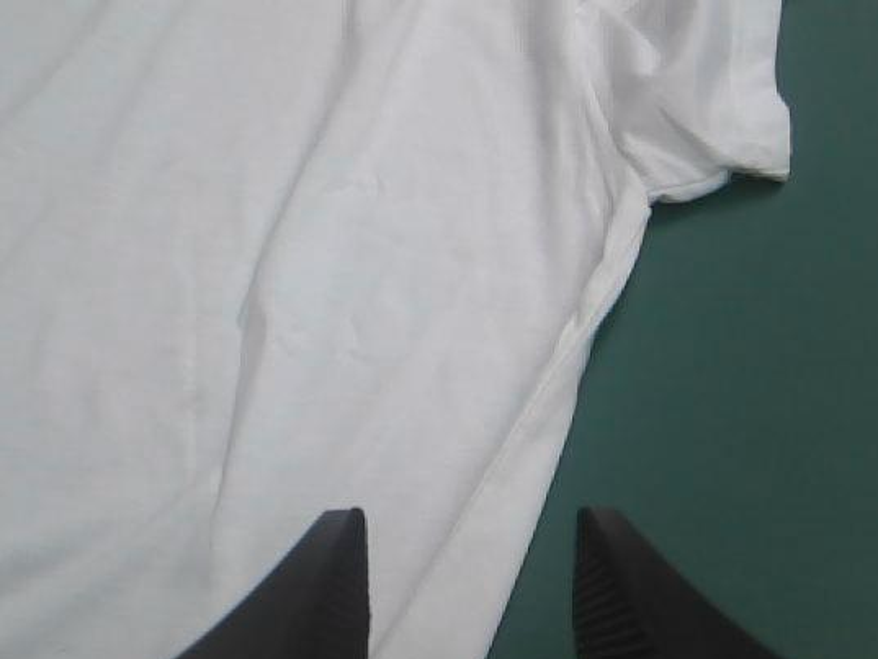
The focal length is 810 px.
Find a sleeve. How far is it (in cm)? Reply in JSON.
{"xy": [680, 69], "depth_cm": 36.4}
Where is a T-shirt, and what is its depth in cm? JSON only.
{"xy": [285, 260], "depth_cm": 32.6}
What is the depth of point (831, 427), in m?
0.288
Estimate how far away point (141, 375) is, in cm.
30.8
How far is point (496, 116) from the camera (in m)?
0.357
